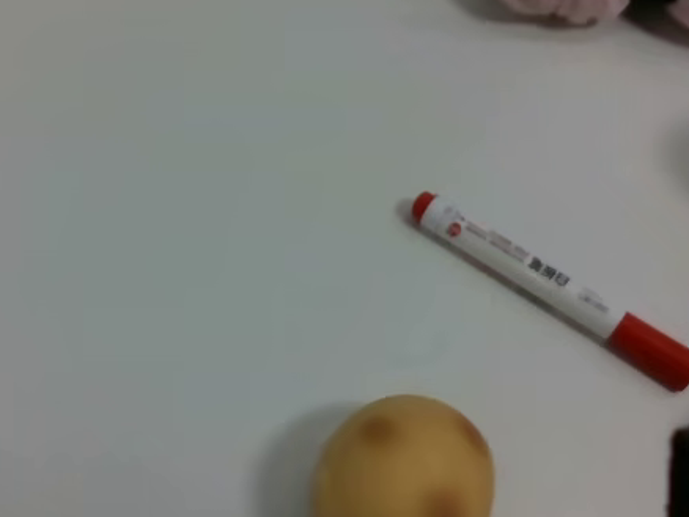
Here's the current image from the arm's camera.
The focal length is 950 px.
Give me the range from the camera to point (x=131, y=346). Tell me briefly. The z-distance from the camera to point (x=131, y=346) is 41.2cm.
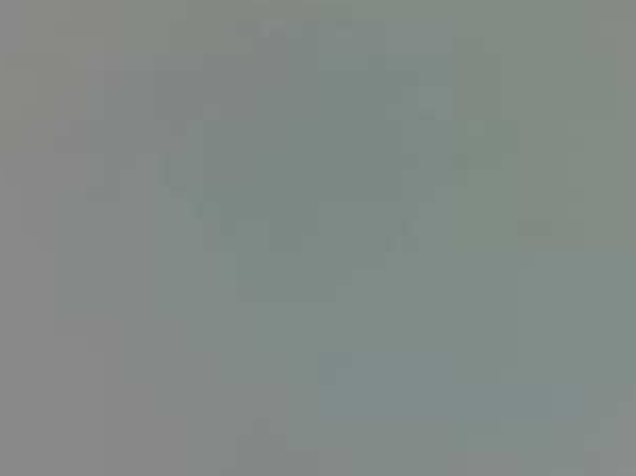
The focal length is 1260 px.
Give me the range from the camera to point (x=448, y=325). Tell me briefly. The z-distance from the camera to point (x=448, y=325) is 45.1cm.
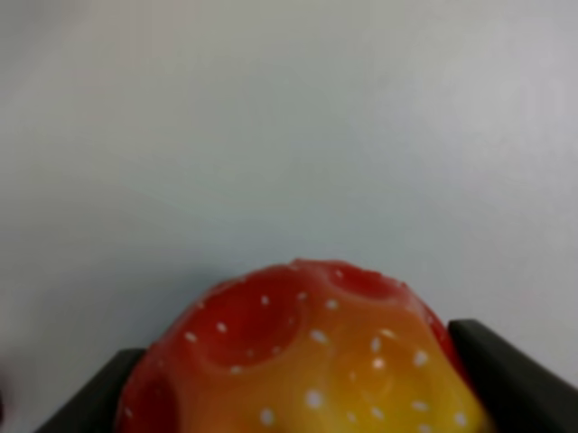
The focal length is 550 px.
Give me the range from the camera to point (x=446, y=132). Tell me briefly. The z-distance from the camera to point (x=446, y=132) is 14.9cm.
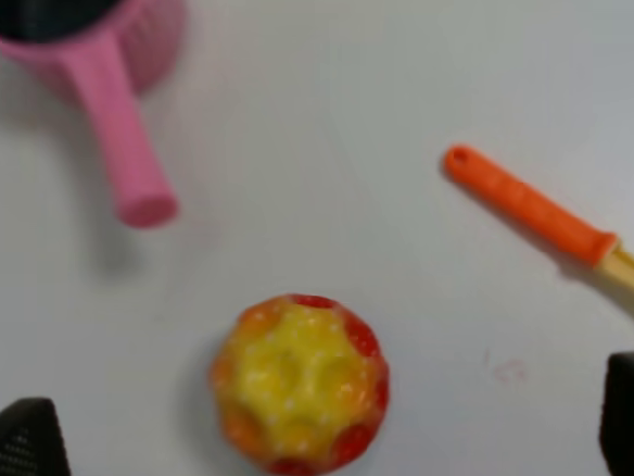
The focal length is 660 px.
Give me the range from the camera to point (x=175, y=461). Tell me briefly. The z-distance from the camera to point (x=175, y=461) is 27.5cm.
